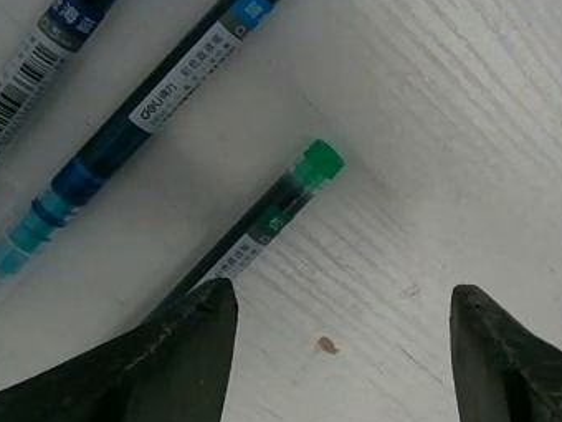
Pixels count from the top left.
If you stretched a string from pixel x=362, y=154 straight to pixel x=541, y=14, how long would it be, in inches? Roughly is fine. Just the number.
2
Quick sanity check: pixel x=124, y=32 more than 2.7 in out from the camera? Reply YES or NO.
YES
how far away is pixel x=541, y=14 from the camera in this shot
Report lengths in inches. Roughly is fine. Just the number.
6
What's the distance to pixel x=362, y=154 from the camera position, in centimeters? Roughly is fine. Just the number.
16
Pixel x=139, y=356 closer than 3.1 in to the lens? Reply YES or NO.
NO
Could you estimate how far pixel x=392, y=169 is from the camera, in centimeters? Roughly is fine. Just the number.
17
